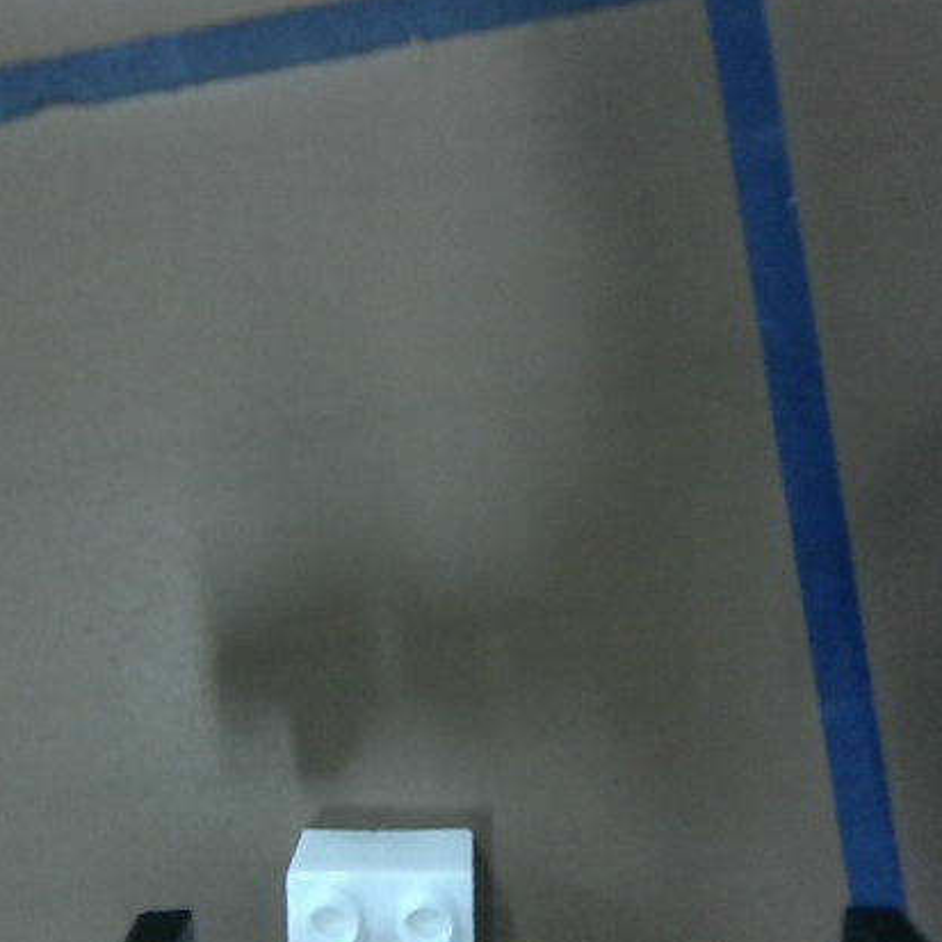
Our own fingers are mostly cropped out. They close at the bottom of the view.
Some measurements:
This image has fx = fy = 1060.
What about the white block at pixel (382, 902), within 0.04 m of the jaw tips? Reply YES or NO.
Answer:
YES
